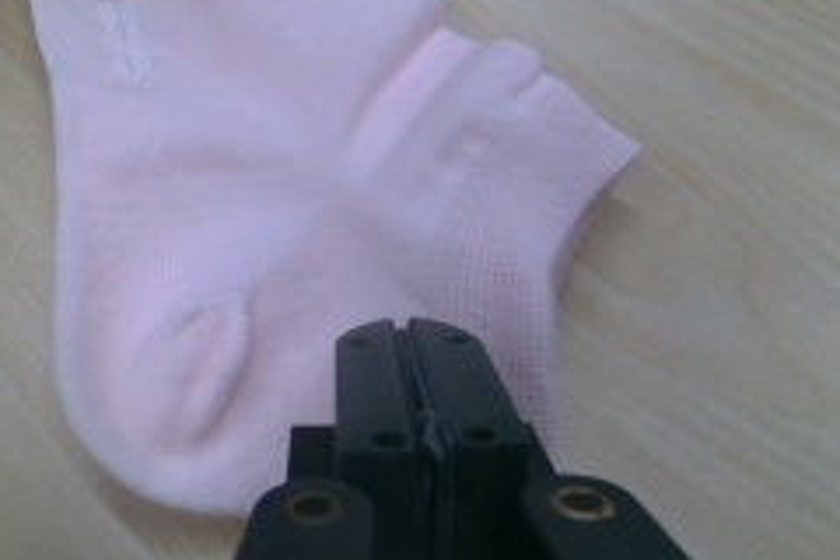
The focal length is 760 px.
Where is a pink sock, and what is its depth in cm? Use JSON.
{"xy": [334, 166], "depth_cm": 12.2}
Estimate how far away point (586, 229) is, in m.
0.12
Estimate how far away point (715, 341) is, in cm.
12.2
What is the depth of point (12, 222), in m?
0.14
